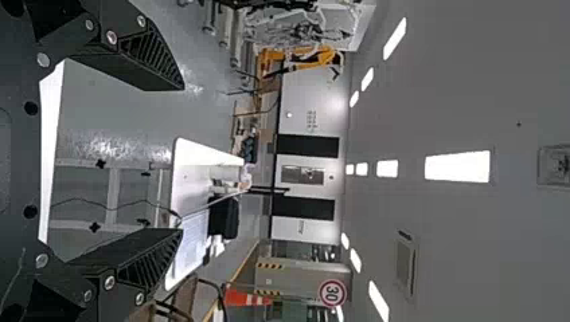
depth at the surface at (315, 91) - 8.13 m
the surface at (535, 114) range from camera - 1.93 m
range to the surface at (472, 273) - 2.48 m
